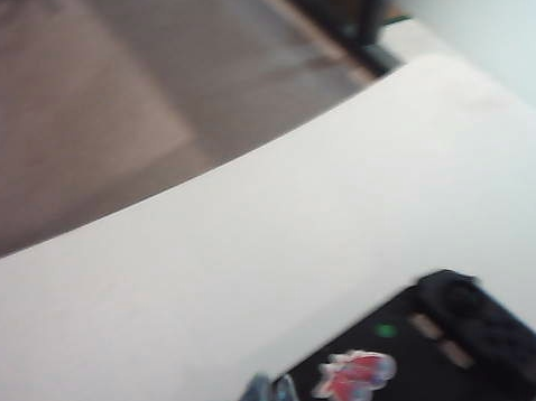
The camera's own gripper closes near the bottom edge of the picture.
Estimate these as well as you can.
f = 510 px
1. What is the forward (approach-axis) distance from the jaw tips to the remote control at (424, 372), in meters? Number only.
0.163
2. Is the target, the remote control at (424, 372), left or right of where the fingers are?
right
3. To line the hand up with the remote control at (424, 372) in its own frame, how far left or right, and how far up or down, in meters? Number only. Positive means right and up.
0.073, -0.174
